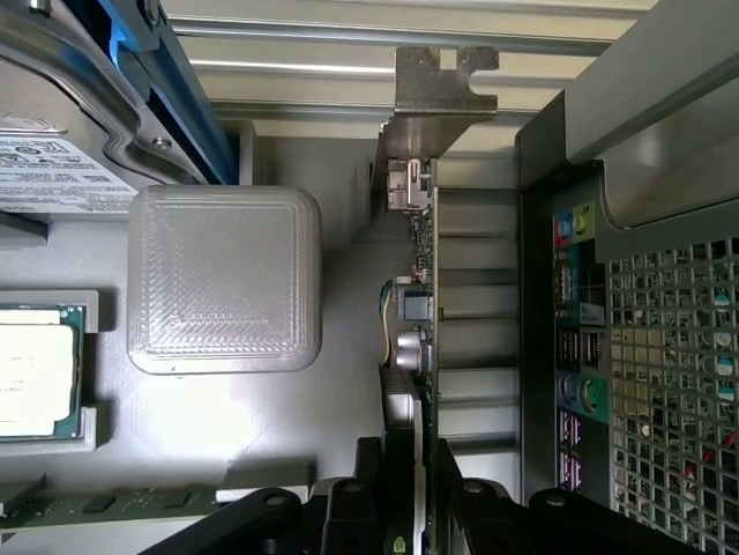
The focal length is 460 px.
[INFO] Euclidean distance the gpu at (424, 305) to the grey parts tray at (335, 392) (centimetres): 10
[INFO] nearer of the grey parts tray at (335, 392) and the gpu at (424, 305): gpu
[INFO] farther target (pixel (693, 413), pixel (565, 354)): pixel (565, 354)
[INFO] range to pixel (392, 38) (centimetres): 22
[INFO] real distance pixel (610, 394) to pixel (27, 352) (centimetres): 22
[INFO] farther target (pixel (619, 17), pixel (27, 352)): pixel (619, 17)
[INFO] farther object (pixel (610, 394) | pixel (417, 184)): pixel (610, 394)
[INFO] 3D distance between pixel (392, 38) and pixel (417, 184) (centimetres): 14
